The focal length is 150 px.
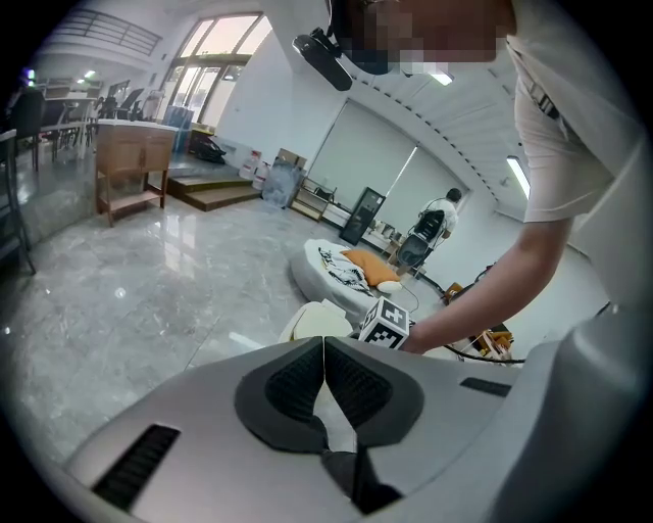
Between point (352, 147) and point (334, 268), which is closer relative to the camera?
point (334, 268)

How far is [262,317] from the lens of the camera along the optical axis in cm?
84.8

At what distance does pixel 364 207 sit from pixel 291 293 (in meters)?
2.174

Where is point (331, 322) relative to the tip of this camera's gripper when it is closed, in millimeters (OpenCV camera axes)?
(16, 155, 417)

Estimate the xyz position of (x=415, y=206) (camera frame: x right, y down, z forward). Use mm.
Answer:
(2131, -1328, 3168)

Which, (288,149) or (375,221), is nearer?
(288,149)

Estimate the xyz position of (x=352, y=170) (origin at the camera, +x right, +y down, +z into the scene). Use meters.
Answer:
(0.597, -1.983, 2.940)

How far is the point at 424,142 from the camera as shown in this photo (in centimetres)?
237.6

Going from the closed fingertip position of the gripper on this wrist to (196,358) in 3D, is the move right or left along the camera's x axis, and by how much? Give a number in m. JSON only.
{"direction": "left", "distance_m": 0.564}

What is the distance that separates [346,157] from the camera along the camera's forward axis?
2.827m

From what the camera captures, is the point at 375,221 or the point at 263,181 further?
the point at 375,221

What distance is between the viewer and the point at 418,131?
7.458 ft

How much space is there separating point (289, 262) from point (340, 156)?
2691 mm

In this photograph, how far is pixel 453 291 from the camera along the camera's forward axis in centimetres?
288.6

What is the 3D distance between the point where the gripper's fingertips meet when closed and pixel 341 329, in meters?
0.456

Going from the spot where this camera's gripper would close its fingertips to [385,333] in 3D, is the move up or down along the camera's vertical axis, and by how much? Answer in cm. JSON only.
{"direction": "down", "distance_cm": 6.3}

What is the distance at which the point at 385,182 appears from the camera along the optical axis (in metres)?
3.008

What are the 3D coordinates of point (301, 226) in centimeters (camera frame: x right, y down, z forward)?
(-36.4, -60.0, 240.6)

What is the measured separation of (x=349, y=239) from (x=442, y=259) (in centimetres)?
277.9

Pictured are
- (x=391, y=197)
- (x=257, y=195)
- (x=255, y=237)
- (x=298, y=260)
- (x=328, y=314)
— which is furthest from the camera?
(x=391, y=197)

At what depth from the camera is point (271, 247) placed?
1493mm

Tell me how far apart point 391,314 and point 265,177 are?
310.6 cm

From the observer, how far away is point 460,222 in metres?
3.043

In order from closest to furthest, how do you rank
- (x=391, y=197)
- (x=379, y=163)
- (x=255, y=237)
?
(x=255, y=237)
(x=379, y=163)
(x=391, y=197)

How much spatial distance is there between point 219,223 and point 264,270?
770 millimetres

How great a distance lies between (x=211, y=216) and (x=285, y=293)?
1200mm

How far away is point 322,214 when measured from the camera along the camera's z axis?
3.096 m
